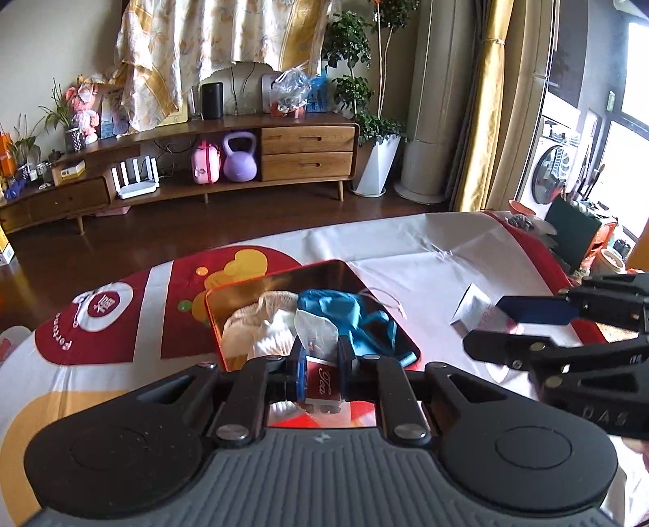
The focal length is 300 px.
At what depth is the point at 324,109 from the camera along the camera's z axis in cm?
162.3

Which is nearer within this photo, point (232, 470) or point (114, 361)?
point (232, 470)

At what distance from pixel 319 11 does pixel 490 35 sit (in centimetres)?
91.1

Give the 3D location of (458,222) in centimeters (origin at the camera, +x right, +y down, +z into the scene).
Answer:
(27.5, -9.5, 56.2)

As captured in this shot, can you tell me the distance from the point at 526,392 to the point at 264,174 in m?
1.46

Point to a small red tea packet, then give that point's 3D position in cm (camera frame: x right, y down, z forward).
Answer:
(321, 383), at (0.0, 4.5, 11.5)

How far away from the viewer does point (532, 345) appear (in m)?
0.11

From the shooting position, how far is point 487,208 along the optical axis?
1654mm

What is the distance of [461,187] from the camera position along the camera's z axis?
5.091 feet

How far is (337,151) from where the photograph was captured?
151.4 cm

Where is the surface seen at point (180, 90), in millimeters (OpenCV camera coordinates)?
(-717, -920, 1236)

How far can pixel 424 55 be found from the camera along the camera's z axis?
1.31 metres

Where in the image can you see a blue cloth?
[345,312]

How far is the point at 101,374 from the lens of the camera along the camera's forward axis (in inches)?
11.02

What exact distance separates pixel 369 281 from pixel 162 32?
1.59m

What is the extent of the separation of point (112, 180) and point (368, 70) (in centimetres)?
151.0

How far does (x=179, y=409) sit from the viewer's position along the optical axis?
0.210 feet

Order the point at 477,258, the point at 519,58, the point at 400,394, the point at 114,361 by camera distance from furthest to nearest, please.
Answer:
the point at 519,58 > the point at 477,258 > the point at 114,361 > the point at 400,394

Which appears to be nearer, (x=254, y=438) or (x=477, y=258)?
(x=254, y=438)

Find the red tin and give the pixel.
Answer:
[214,324]
